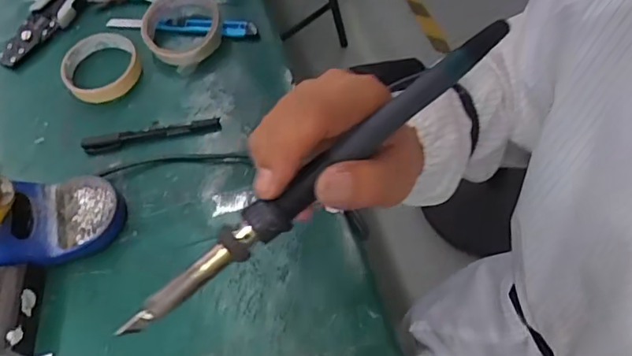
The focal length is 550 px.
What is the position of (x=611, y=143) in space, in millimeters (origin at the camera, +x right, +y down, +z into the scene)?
(172, -20, 320)

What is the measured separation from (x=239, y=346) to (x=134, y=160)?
8.39 inches

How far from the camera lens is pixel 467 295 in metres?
0.567

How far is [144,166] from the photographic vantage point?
53.4 cm

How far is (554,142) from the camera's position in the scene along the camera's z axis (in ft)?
1.160

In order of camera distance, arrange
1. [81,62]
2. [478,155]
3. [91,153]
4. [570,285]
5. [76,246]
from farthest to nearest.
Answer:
[81,62], [91,153], [76,246], [478,155], [570,285]

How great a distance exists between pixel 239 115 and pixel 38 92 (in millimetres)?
215

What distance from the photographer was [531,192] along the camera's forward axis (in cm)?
39.2

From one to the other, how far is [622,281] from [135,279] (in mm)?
372

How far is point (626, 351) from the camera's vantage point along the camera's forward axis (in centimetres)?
31.4

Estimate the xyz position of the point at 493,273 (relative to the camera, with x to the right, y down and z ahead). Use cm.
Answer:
(17.7, 9.5, 54.9)

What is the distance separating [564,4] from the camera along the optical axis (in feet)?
1.133

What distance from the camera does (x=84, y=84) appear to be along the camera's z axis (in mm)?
605

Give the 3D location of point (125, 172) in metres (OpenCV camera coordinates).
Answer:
(-0.184, -0.005, 0.534)

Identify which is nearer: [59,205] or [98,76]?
[59,205]

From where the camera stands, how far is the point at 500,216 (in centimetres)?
71.5

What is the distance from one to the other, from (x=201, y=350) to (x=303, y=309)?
89 mm

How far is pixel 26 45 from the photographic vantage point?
1.995 ft

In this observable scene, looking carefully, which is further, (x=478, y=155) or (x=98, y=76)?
(x=98, y=76)

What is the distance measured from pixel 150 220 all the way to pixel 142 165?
0.059 m

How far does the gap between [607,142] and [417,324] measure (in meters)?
0.345

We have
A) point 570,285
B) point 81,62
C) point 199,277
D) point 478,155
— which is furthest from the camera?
point 81,62

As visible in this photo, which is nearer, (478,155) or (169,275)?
(478,155)
